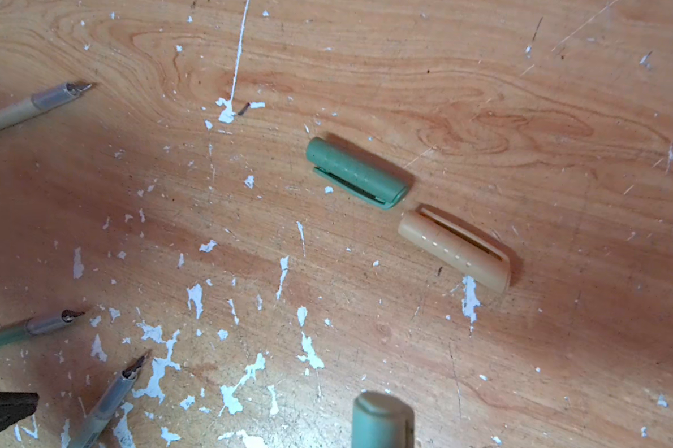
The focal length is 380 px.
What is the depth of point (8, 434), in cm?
26.0
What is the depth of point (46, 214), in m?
0.265
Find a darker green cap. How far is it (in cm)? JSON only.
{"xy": [354, 171], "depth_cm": 19.7}
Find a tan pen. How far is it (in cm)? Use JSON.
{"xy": [23, 109], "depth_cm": 26.7}
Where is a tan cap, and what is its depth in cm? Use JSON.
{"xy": [456, 250], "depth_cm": 18.1}
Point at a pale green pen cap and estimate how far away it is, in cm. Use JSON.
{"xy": [379, 420], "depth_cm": 8.4}
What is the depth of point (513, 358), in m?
0.182
